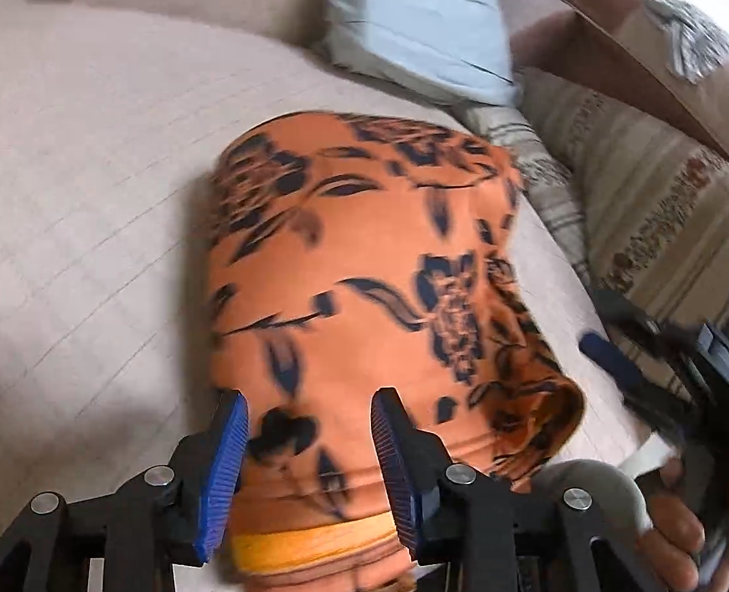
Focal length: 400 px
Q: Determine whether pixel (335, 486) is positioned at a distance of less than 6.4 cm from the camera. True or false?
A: False.
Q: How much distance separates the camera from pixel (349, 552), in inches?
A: 5.3 in.
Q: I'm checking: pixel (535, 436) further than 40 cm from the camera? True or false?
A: False.
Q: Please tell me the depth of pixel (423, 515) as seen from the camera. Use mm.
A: 70 mm.
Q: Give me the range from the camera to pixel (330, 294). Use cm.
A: 17.1 cm.
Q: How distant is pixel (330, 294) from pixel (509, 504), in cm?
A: 12.1 cm.
